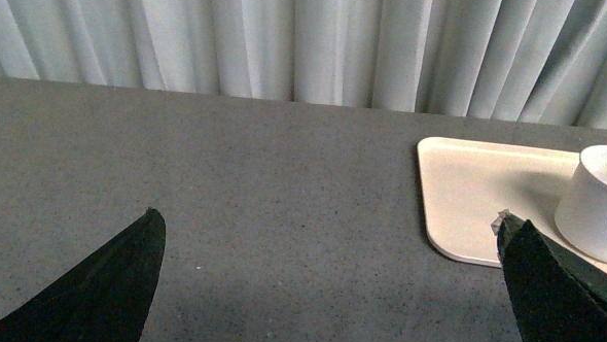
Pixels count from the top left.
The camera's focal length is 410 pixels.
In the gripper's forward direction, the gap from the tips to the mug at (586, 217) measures 0.232 m.
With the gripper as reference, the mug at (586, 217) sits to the right.
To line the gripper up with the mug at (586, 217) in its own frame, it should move 0.285 m to the right and 0.200 m down.
